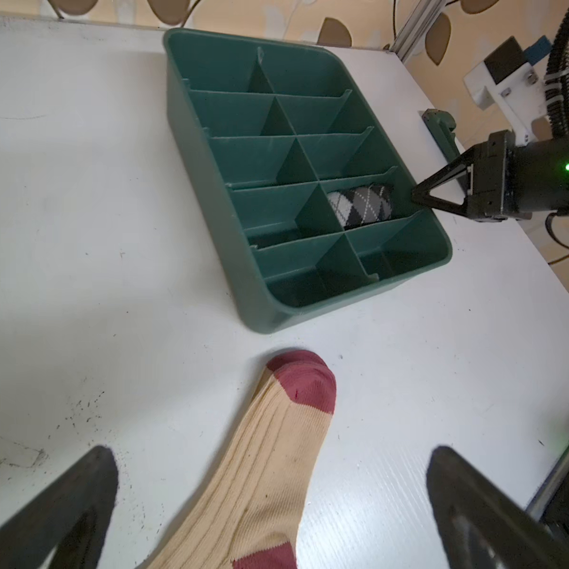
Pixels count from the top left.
- Left/right offset of the green divided tray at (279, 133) with respect to the end effector? Roughly is fine.
- Just about 1 centimeter right.
- Is the sock within a radius of 38 centimeters around the gripper fingertips?
- Yes
- What's the approach distance from the fingertips to the green divided tray? Roughly is fine.
- Around 33 centimeters to go.
